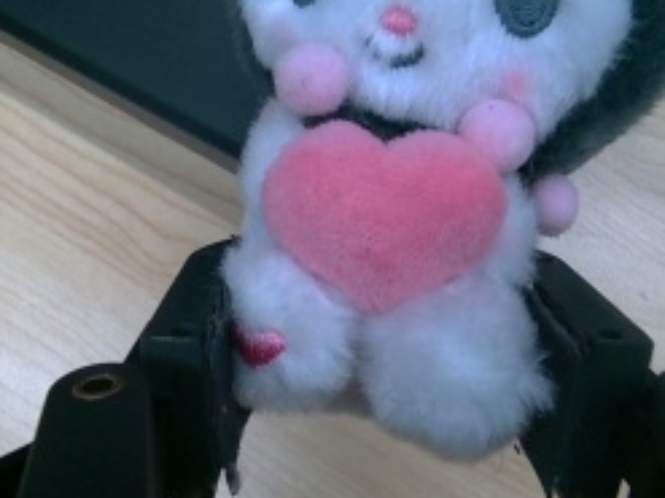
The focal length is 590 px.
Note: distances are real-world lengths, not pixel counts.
[INFO] the point at [424, 300] to the point at [294, 103] dist: 3 centimetres.
[INFO] viewer distance to the point at [574, 464]: 8 centimetres.
[INFO] the point at [383, 168] camera depth: 7 centimetres.
